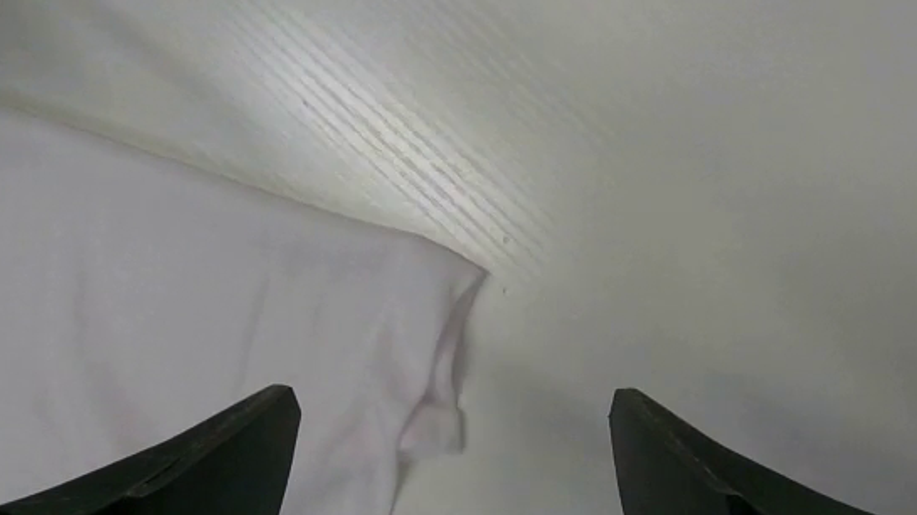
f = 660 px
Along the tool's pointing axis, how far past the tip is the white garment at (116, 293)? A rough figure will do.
10 cm
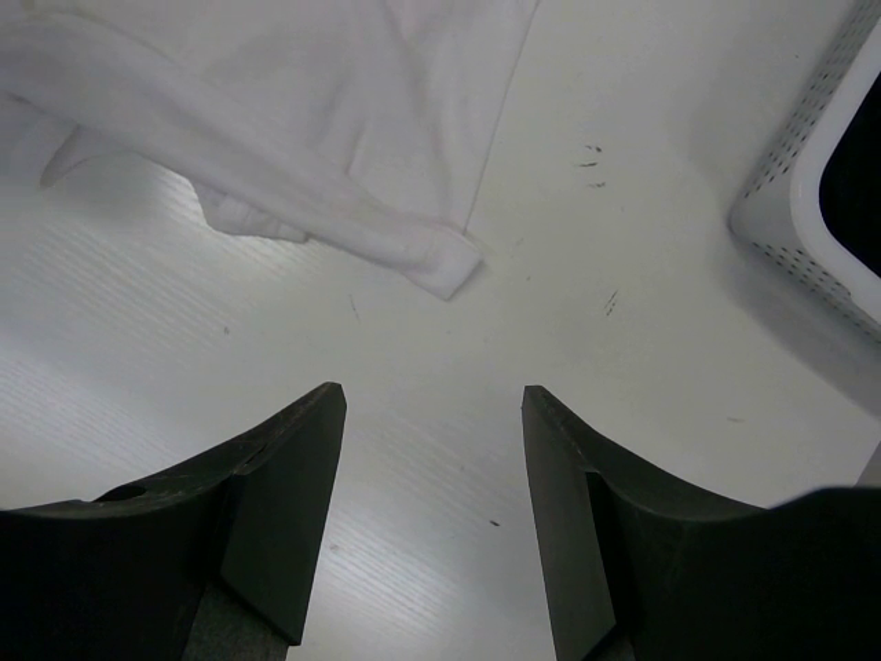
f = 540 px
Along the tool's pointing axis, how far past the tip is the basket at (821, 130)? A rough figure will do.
15 cm
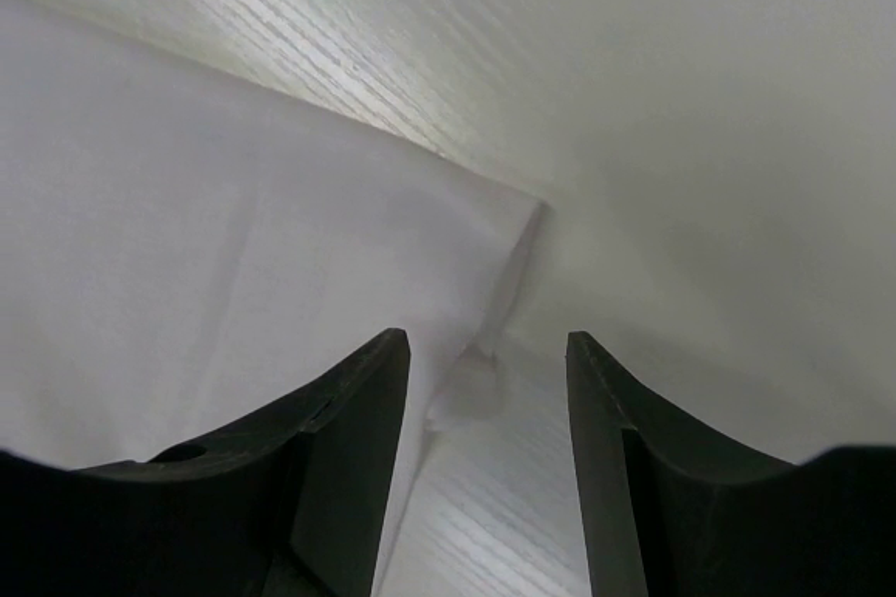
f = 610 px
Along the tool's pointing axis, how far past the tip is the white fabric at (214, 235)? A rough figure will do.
4 cm
